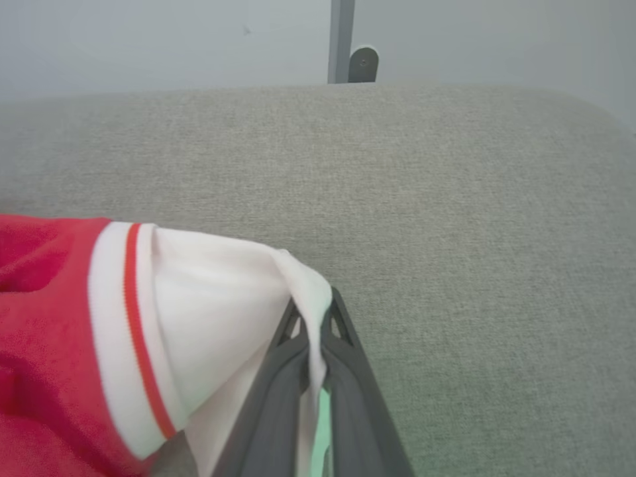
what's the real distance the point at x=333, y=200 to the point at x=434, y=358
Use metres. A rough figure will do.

Around 0.10m.

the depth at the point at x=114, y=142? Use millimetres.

It's roughly 220mm from the lens.

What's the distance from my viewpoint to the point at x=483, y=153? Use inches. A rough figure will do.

About 9in.

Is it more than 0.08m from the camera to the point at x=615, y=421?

Yes.

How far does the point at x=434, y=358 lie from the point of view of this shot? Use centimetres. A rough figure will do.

I'd say 16cm.

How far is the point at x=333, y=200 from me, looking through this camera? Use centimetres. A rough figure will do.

Approximately 20cm.

